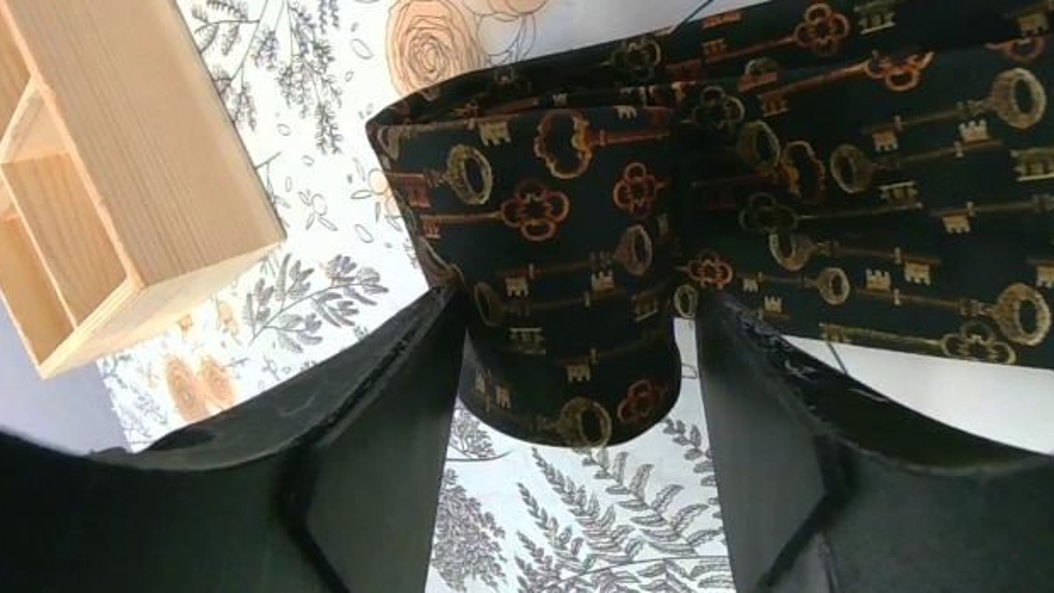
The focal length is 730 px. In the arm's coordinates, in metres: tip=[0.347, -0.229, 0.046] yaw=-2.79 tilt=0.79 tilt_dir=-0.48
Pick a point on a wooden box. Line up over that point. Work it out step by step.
Wooden box: at (28, 26)
Going straight down, the gripper lands at: (579, 303)
Error right in the image ≈ -0.212 m
Error up in the image ≈ 0.047 m
Image right, in the arm's axes = (cos(yaw), sin(yaw)) = (cos(-2.79), sin(-2.79)) = (-0.939, -0.344)
Image up, in the arm's axes = (-sin(yaw), cos(yaw)) = (0.344, -0.939)
Move = error right × image right + error up × image up = -0.212 × (-0.939, -0.344) + 0.047 × (0.344, -0.939) = (0.215, 0.029) m
Target = tip + move = (0.347, -0.229) + (0.215, 0.029) = (0.562, -0.200) m
Length of the move = √(0.215² + 0.029²) = 0.217 m
Lined up before the move (within 0.02 m)? 0.217 ≥ 0.02, so no
